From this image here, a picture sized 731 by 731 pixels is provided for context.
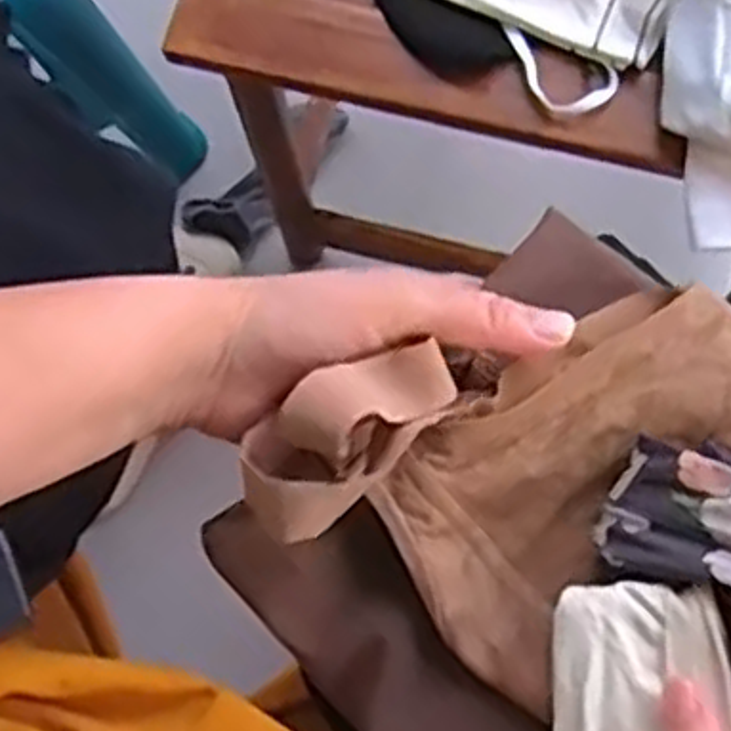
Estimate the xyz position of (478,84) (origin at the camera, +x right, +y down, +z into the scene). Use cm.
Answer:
(6.3, -15.8, 65.9)

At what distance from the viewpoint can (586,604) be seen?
393 mm

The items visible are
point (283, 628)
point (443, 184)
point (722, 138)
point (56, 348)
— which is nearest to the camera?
point (56, 348)

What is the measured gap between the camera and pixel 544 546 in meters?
0.433

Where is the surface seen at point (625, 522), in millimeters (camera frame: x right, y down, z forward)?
(89, 53, 406)

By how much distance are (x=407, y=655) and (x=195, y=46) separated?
379 millimetres

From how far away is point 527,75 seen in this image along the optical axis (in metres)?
0.650

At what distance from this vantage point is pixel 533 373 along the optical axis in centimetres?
42.1

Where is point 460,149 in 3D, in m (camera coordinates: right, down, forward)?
(0.087, -0.197, 1.069)

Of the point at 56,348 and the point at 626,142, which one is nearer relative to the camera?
the point at 56,348

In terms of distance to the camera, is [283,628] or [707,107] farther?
[707,107]

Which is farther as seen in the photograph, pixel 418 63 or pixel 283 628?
pixel 418 63

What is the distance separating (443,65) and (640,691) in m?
0.395

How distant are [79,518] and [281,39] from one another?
0.315 meters

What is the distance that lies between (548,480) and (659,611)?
6.4 centimetres

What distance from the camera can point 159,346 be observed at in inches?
15.65

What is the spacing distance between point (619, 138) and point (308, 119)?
371 millimetres

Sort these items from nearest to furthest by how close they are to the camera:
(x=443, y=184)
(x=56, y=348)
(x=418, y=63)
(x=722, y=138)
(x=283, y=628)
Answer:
(x=56, y=348) < (x=283, y=628) < (x=722, y=138) < (x=418, y=63) < (x=443, y=184)

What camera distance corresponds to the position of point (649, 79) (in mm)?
653

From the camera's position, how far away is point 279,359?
41.5 centimetres

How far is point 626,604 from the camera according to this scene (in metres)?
0.393

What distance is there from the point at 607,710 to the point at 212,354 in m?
0.175

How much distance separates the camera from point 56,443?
1.302ft
